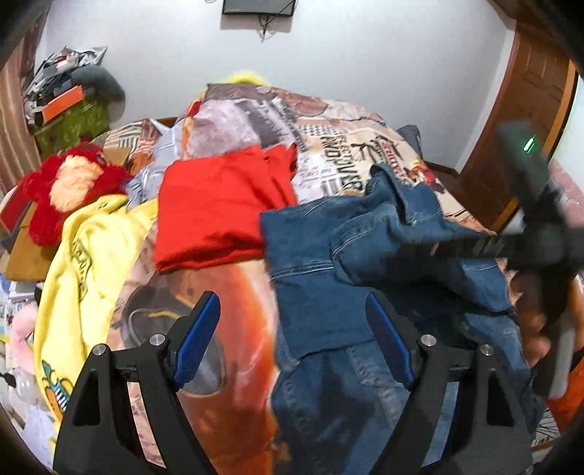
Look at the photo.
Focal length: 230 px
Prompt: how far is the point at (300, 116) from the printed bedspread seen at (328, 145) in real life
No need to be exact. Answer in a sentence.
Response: A straight line from the printed bedspread seen at (328, 145) to the point at (300, 116) would be 7 in long.

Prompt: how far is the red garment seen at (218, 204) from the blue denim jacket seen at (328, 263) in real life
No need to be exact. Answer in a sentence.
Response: A straight line from the blue denim jacket seen at (328, 263) to the red garment seen at (218, 204) would be 7 in long.

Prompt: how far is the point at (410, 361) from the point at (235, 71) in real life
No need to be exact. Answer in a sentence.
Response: A straight line from the point at (235, 71) to the point at (410, 361) would be 58 in long.

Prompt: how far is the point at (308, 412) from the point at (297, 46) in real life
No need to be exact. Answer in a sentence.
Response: A straight line from the point at (297, 46) to the point at (308, 412) would be 60 in long.

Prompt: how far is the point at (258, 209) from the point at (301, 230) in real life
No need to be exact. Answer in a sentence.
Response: A straight line from the point at (301, 230) to the point at (258, 209) would be 3 in long.

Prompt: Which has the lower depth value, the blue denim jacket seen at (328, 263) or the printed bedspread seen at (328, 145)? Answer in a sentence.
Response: Comparing how far the blue denim jacket seen at (328, 263) and the printed bedspread seen at (328, 145) are from the camera, the nearer is the blue denim jacket.

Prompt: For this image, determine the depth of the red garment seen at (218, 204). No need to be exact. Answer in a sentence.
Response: The red garment seen at (218, 204) lies at roughly 13 in from the camera.

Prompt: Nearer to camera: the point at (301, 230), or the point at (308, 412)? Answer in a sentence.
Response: Weighing the point at (301, 230) against the point at (308, 412) for camera distance, the nearer is the point at (308, 412).

